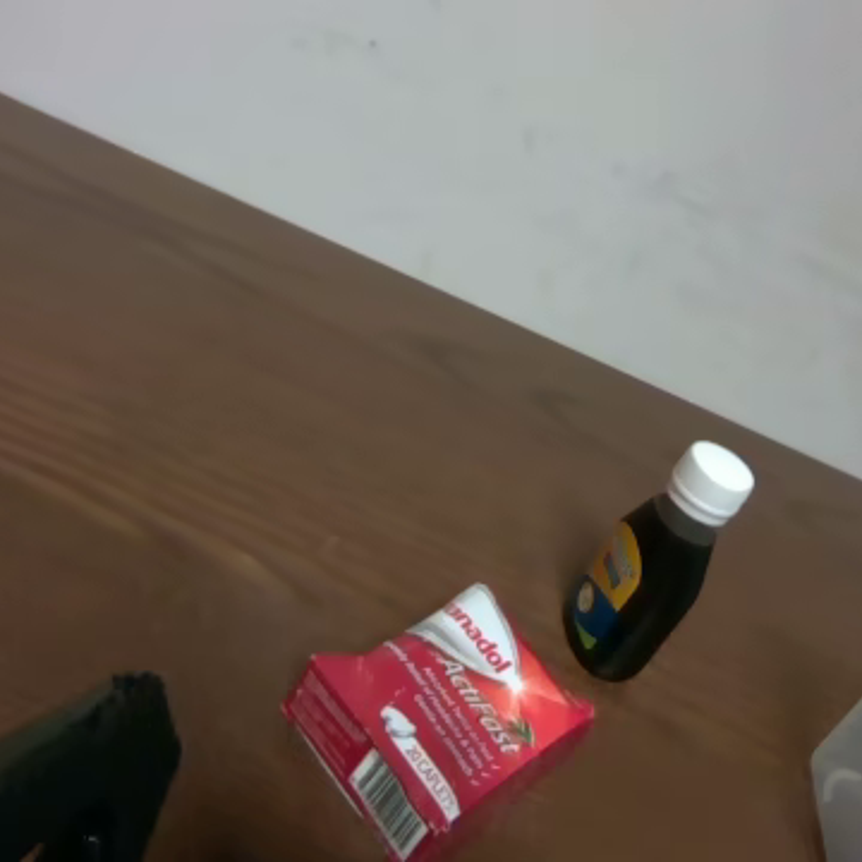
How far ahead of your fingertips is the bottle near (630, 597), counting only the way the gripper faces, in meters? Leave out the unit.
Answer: 0.19
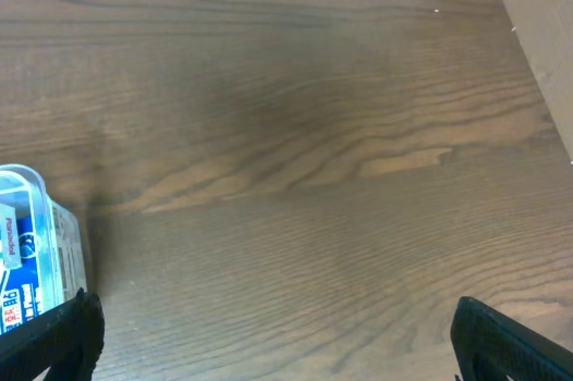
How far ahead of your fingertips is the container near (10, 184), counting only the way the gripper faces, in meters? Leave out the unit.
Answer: 0.16
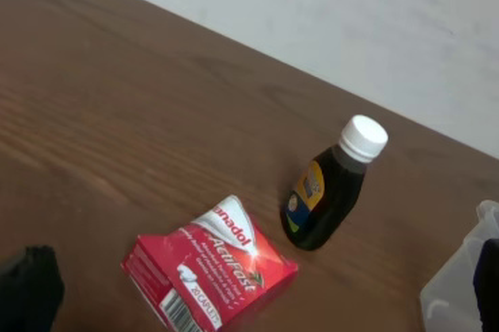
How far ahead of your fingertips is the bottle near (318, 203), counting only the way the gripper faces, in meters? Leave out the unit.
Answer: 0.19
